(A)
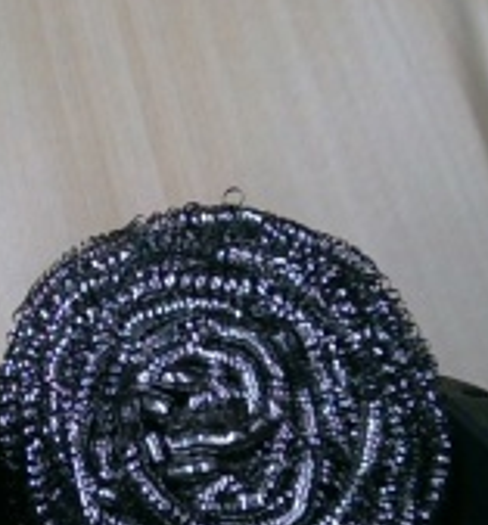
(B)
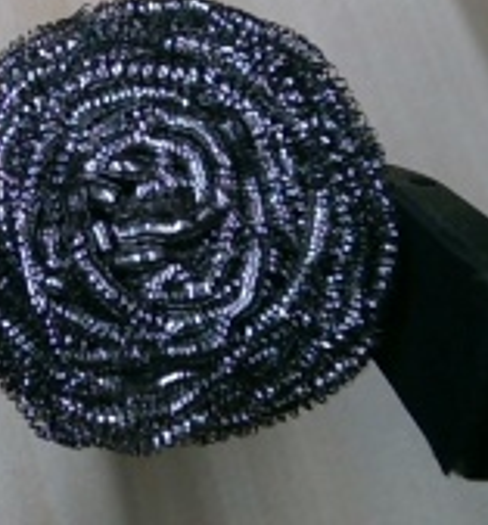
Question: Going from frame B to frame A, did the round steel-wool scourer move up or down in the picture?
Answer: down

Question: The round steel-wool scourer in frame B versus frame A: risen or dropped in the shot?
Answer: risen

